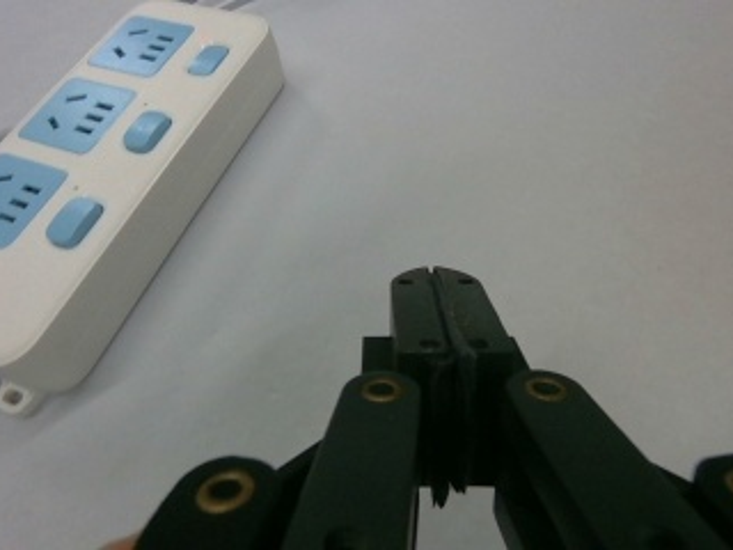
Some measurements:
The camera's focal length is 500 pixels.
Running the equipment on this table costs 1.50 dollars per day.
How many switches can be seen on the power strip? Three switches can be seen on the power strip.
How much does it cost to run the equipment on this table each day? It costs 1.50 dollars per day.
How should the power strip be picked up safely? Unplug it first, then grip it by the sides of its casing and keep clear of the socket holes.
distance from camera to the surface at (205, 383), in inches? 6.6
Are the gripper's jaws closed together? Yes, the gripper's jaws are closed together.
